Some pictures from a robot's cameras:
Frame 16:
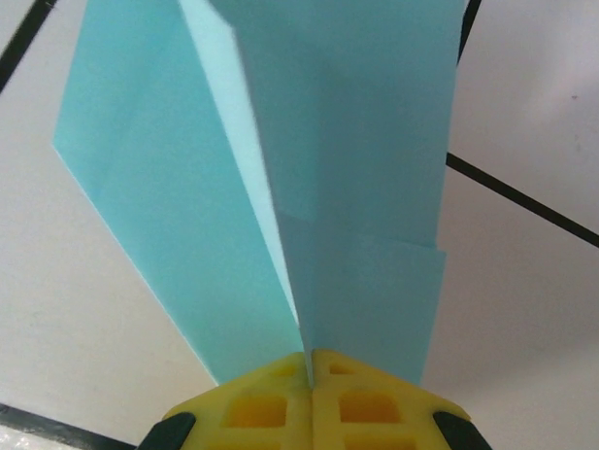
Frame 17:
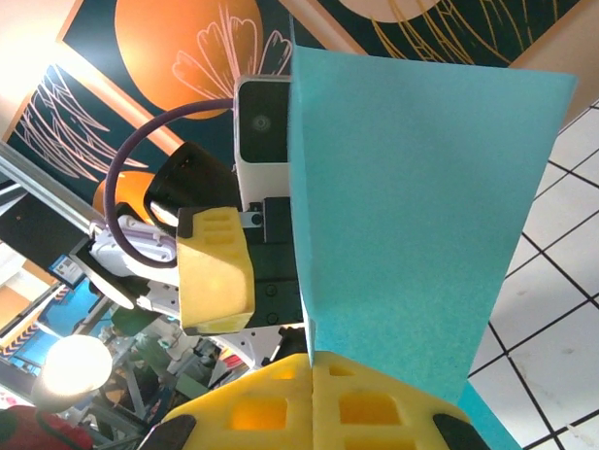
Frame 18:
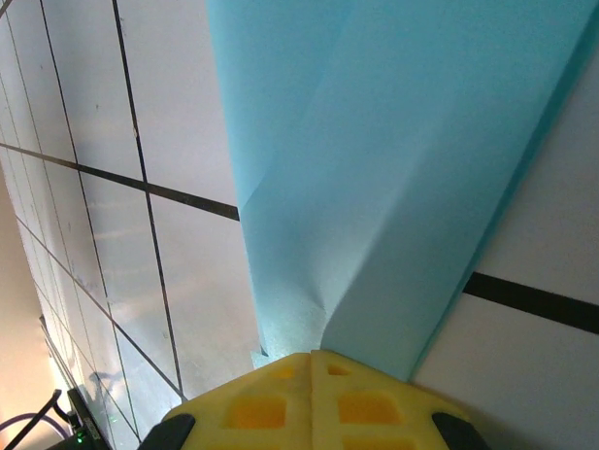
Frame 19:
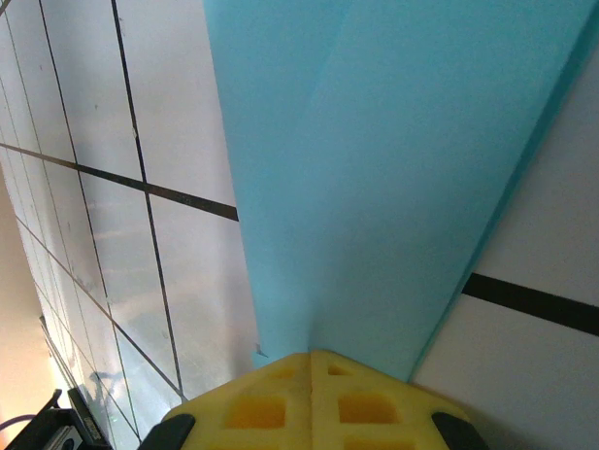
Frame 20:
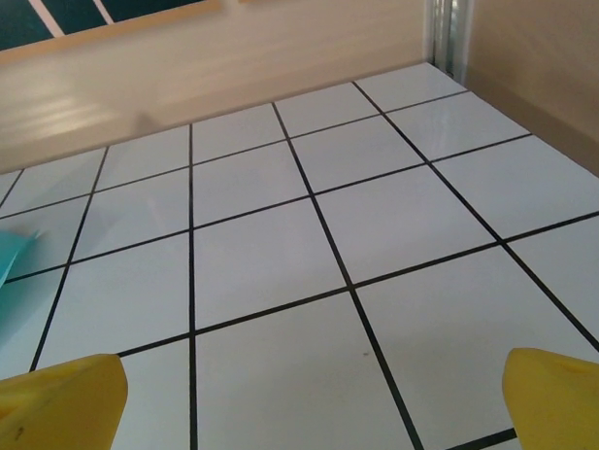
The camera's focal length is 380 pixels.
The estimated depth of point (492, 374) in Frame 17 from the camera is 41.2 centimetres.
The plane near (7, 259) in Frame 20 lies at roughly 29.5 centimetres from the camera.
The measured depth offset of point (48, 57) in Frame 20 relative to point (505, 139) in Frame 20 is 9.2 centimetres.
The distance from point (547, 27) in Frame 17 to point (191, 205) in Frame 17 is 67.8 centimetres.
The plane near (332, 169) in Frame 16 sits 9.9 centimetres from the camera.
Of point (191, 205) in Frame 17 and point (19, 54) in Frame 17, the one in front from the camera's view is point (191, 205) in Frame 17.
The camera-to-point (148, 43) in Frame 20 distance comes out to 42.7 centimetres.
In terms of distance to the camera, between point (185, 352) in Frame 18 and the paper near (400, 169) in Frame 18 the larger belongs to point (185, 352) in Frame 18.
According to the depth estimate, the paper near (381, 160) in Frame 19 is 6.6 centimetres from the camera.
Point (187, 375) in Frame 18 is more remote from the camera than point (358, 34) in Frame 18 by 10.4 centimetres.
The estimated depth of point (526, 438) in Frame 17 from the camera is 34.1 centimetres.
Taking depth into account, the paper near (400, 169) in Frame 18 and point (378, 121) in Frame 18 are 0.9 centimetres apart.
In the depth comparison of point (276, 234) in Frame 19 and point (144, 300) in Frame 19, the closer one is point (276, 234) in Frame 19.
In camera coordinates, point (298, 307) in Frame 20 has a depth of 23.1 centimetres.
